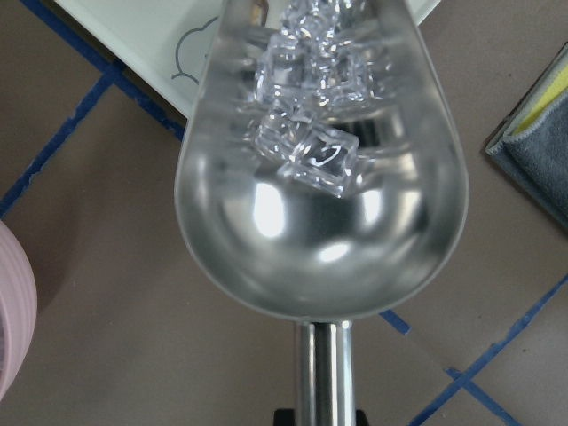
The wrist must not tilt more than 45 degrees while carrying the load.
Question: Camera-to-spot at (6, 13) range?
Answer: 11.9 inches

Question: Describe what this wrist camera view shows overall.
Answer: A shiny metal scoop holding several small clear plastic-looking pieces fills the middle of the view, above a brown tiled surface with blue lines. Part of a white item is behind it at the top, a pink rounded object is at the left edge, and a grey and yellow cloth-like item is at the right.

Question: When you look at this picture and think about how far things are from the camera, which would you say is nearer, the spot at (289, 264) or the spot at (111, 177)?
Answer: the spot at (289, 264)

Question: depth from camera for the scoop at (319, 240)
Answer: 5.5 inches

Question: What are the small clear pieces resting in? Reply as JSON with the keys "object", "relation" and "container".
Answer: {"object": "small clear pieces", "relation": "in", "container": "metal scoop"}

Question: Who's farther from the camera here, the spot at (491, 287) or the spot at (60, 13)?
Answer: the spot at (491, 287)

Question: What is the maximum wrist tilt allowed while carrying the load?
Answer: 45 degrees

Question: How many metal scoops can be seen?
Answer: One

